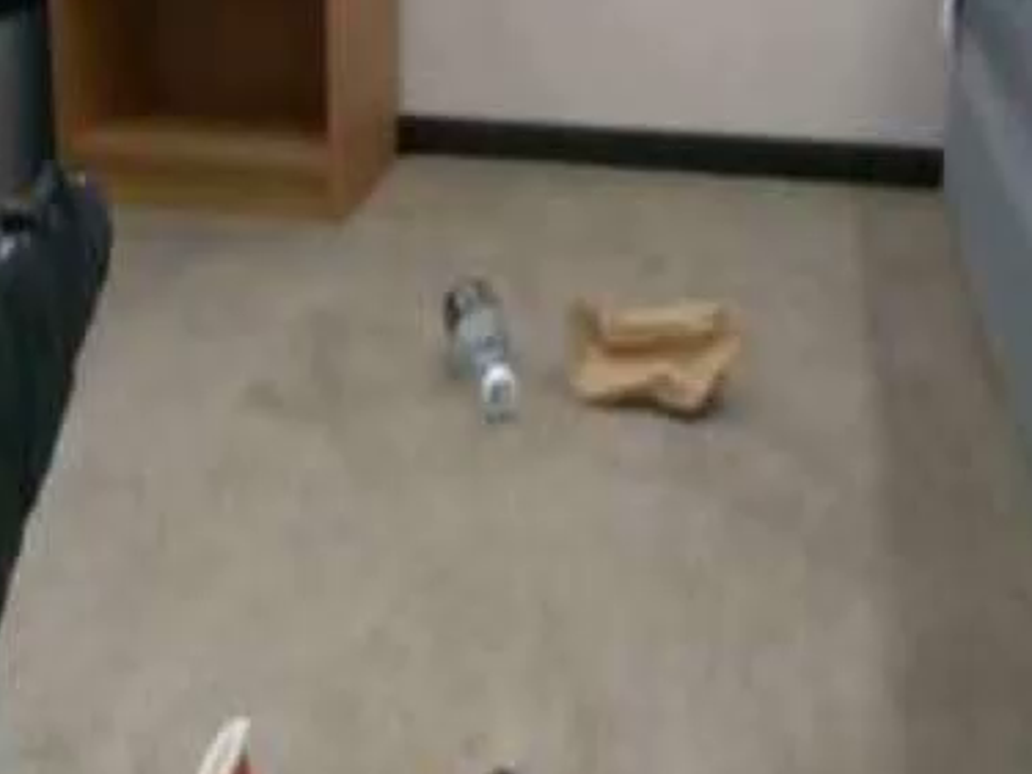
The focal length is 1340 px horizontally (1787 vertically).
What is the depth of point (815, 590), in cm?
103.2
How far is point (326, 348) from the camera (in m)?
1.421
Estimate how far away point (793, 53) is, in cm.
196.7
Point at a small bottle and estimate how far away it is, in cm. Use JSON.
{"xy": [480, 331], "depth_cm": 133.5}
